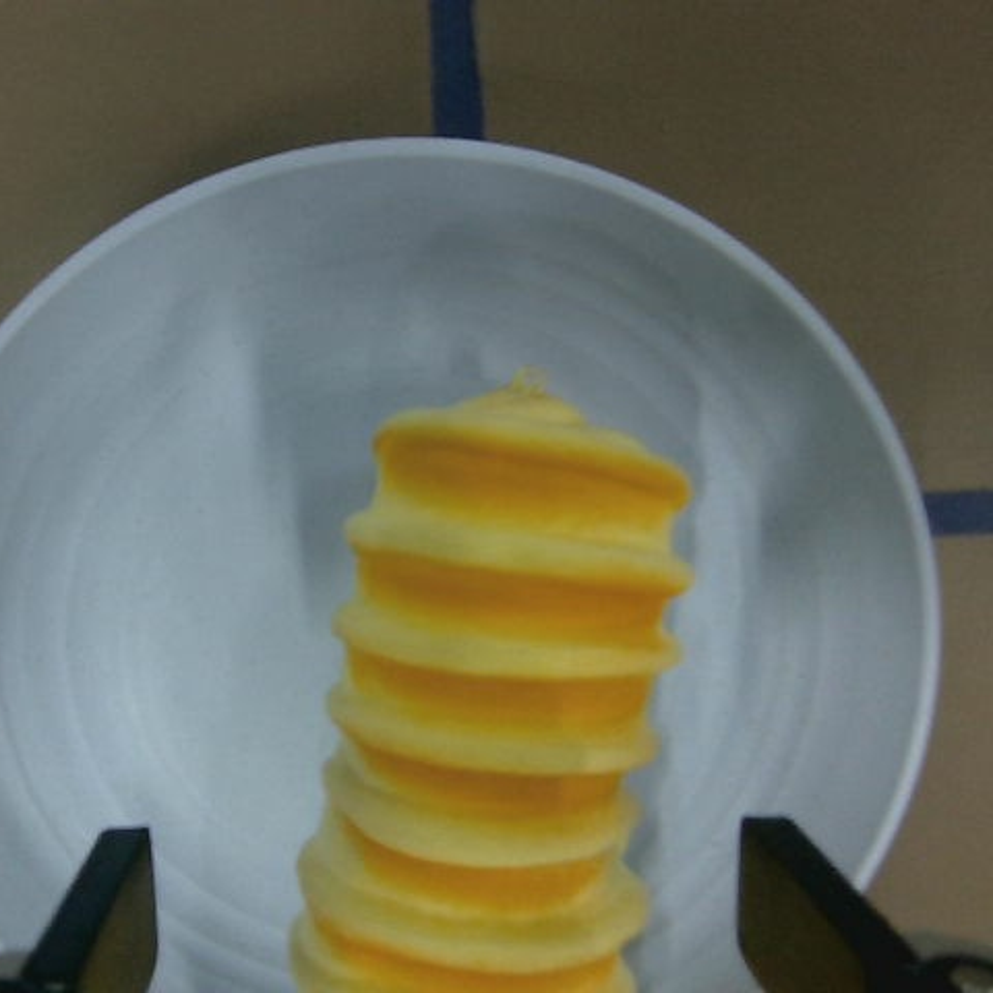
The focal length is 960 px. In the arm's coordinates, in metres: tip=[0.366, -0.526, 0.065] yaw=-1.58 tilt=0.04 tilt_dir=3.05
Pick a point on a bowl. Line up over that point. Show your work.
Bowl: pixel (118, 567)
Where the gripper would land: (438, 838)
Offset right in the picture ≈ -0.066 m
Offset up in the picture ≈ 0.035 m
Picture right, in the arm's axes = (cos(yaw), sin(yaw)) = (cos(-1.58), sin(-1.58)) = (-0.009, -1.000)
Picture up, in the arm's axes = (-sin(yaw), cos(yaw)) = (1.000, -0.009)
Move = offset right × picture right + offset up × picture up = -0.066 × (-0.009, -1.000) + 0.035 × (1.000, -0.009) = (0.036, 0.066) m
Target = tip + move = (0.366, -0.526) + (0.036, 0.066) = (0.402, -0.460) m
Distance to move = √(0.036² + 0.066²) = 0.075 m
Already lined up (within 0.02 m)? 0.075 ≥ 0.02, so no
